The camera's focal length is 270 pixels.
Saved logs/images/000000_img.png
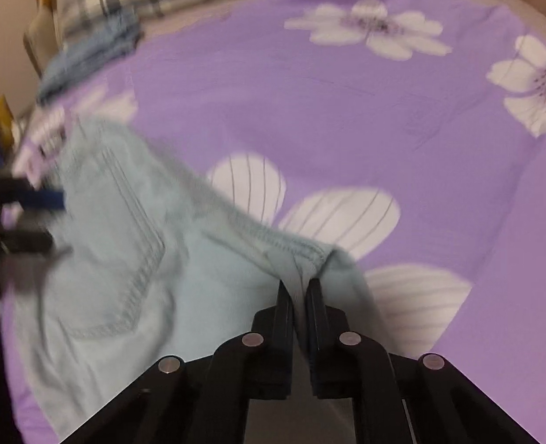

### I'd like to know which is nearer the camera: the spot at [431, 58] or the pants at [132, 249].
That's the pants at [132, 249].

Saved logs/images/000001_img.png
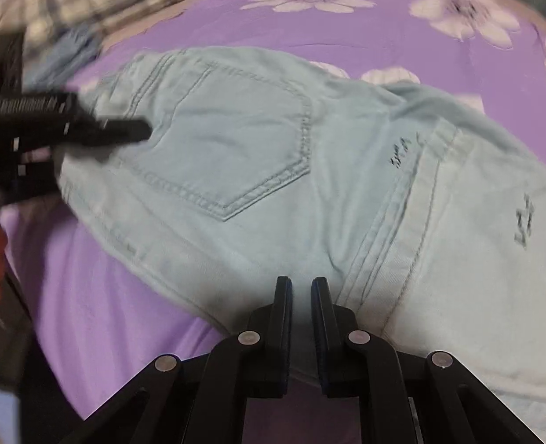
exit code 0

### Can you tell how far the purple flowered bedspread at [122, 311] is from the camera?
About 11.0 centimetres from the camera.

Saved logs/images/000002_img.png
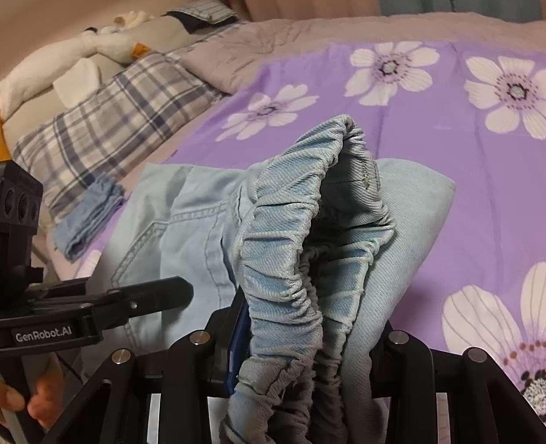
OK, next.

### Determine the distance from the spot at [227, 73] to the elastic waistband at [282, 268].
Around 92.2 centimetres, point to point.

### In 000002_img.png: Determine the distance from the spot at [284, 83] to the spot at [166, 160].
I get 37.9 centimetres.

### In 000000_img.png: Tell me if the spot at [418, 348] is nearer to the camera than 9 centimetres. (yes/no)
no

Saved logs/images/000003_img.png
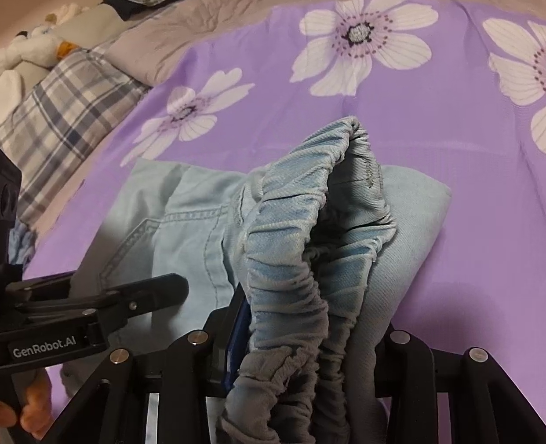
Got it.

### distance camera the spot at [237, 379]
About 6.7 centimetres.

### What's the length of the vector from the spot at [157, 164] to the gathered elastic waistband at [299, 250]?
About 18.7 centimetres, straight-line.

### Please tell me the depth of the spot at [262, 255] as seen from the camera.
Maybe 7.3 centimetres.

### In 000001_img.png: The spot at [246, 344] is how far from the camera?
Approximately 7.4 centimetres.

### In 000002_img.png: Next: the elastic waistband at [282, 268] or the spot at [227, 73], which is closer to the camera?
That would be the elastic waistband at [282, 268].

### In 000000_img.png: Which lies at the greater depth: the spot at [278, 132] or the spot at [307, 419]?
The spot at [278, 132] is farther.

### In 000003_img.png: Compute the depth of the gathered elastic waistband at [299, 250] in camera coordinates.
7.0 centimetres.

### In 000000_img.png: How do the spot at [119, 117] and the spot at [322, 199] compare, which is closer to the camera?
The spot at [322, 199] is closer to the camera.

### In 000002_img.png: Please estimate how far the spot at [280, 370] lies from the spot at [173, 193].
16.0 centimetres or so.

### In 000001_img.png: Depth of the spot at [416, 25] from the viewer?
Maybe 30.8 centimetres.

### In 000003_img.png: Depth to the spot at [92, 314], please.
It's about 9.0 centimetres away.

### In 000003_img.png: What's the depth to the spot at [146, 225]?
18.0 centimetres.

